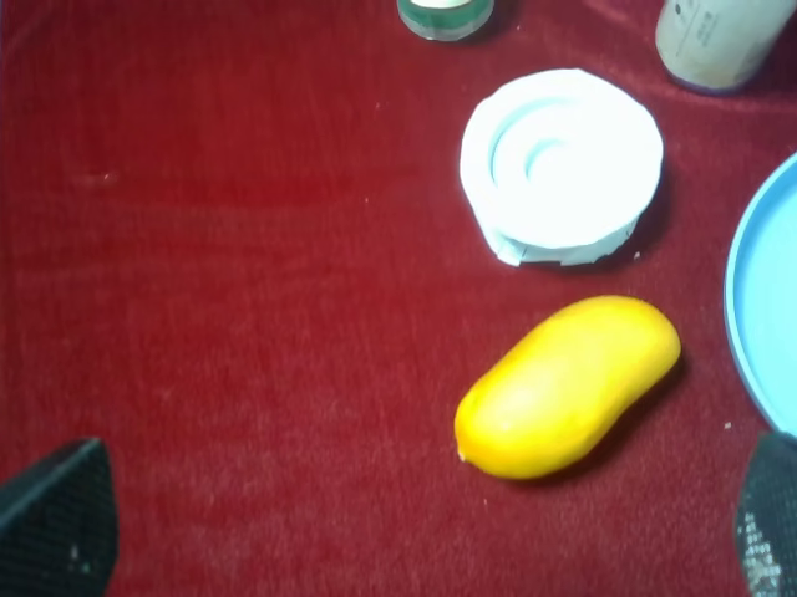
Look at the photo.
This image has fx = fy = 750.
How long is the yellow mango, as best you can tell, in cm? 11.4
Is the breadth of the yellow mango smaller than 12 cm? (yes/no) Yes
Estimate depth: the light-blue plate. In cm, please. 39.9
